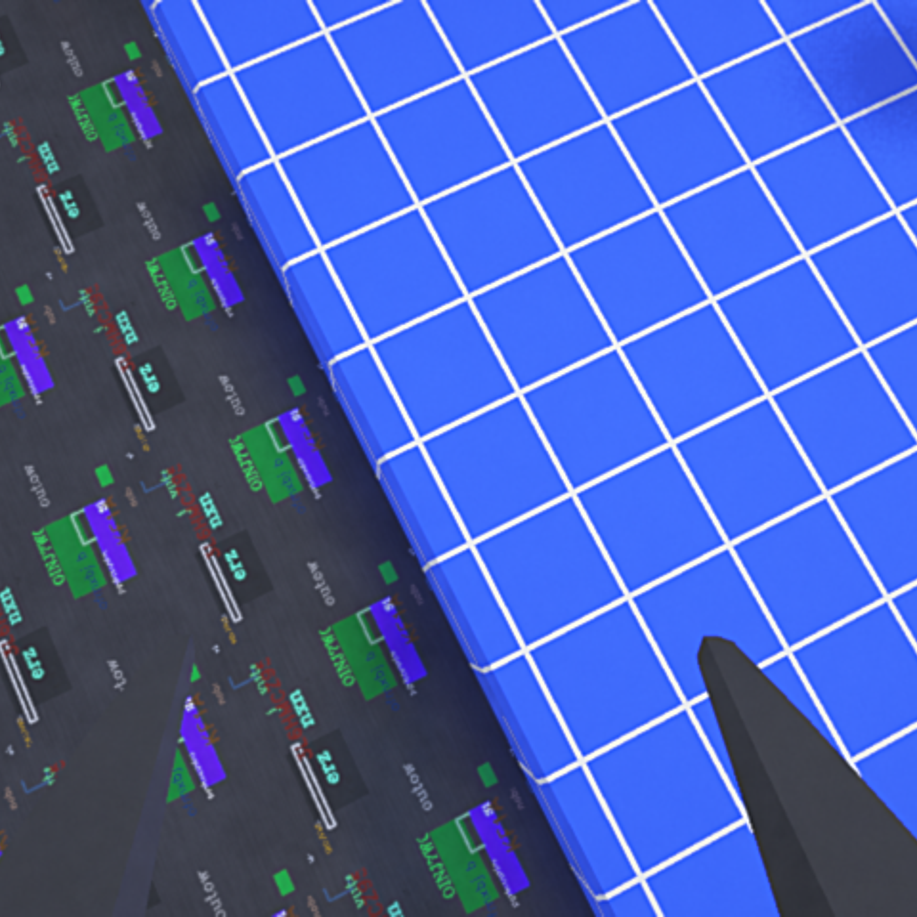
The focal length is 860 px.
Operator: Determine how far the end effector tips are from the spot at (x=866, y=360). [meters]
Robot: 0.154 metres
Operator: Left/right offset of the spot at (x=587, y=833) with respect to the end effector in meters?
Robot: right by 0.036 metres
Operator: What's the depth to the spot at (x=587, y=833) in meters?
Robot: 0.195 metres
